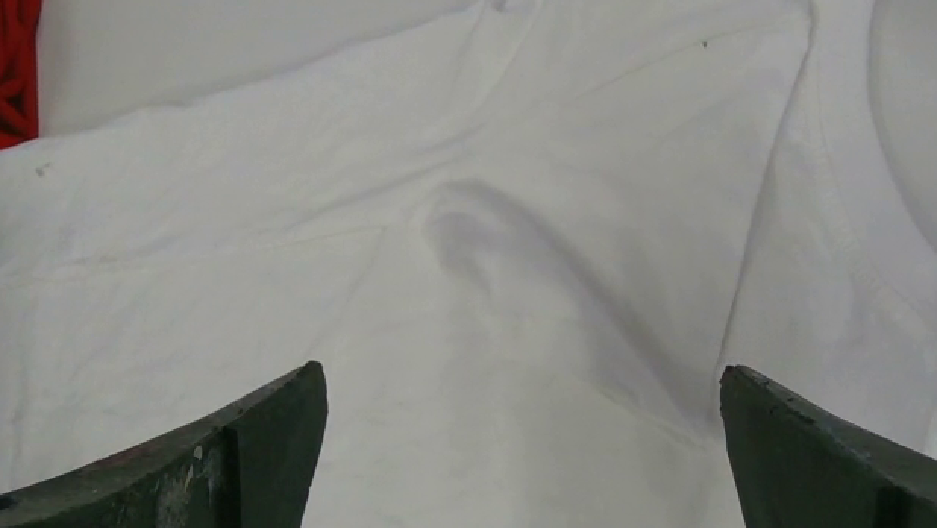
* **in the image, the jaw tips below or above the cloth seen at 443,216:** Below.
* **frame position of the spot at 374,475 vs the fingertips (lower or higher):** Lower.
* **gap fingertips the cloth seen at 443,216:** 20.2 centimetres.
